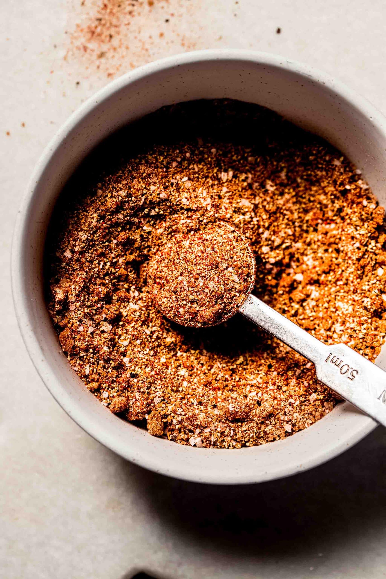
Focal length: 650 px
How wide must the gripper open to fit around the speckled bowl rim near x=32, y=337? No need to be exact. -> The speckled bowl rim near x=32, y=337 measures 11 centimetres across.
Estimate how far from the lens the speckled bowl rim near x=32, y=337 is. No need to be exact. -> In this image, the depth of the speckled bowl rim near x=32, y=337 is roughly 17 centimetres.
